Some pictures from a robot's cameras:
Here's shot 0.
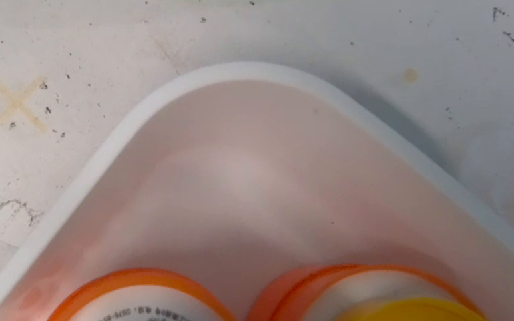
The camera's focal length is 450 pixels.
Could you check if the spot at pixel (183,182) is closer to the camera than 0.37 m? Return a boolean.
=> true
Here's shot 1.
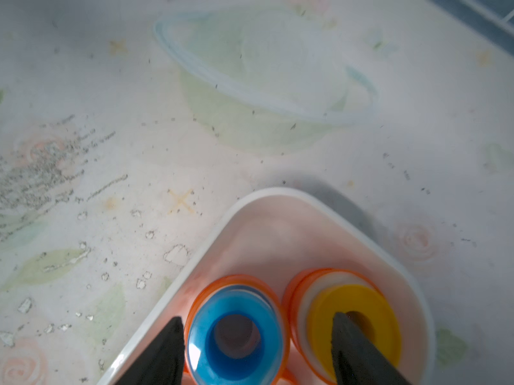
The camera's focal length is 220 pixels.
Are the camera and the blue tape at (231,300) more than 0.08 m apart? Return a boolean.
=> true
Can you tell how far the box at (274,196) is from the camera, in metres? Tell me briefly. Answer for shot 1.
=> Estimated at 0.158 m.
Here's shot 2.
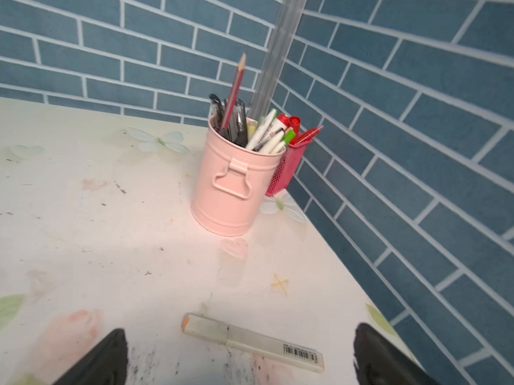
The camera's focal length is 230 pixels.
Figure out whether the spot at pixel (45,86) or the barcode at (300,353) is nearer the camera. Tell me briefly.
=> Looks like the barcode at (300,353).
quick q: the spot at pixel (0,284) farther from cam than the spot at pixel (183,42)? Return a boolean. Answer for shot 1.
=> false
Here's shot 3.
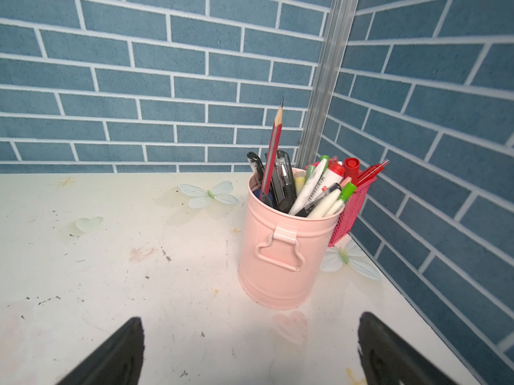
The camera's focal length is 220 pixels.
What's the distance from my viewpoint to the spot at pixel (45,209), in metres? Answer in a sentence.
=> I'd estimate 0.308 m.
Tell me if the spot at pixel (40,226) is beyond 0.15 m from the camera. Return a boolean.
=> true
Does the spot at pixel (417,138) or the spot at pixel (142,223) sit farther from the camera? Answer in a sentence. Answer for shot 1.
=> The spot at pixel (417,138) is more distant.
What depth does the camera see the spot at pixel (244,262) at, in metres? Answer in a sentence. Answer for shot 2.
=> The camera is 0.278 m from the spot at pixel (244,262).
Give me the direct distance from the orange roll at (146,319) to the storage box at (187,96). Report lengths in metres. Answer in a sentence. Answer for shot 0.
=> It's about 0.063 m.
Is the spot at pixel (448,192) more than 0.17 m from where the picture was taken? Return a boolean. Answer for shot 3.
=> true
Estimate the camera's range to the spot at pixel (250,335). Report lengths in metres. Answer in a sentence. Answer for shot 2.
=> The camera is 0.205 m from the spot at pixel (250,335).
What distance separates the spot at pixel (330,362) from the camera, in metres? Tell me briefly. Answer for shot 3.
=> Around 0.201 m.
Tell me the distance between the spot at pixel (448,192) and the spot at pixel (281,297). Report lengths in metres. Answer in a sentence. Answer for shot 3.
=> I get 0.236 m.
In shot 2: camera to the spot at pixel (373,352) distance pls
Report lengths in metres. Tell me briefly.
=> Roughly 0.082 m from the viewpoint.
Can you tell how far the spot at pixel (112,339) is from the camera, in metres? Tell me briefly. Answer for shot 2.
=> About 0.079 m.
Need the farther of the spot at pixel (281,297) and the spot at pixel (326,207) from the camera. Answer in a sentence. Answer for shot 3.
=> The spot at pixel (281,297), it's more distant.
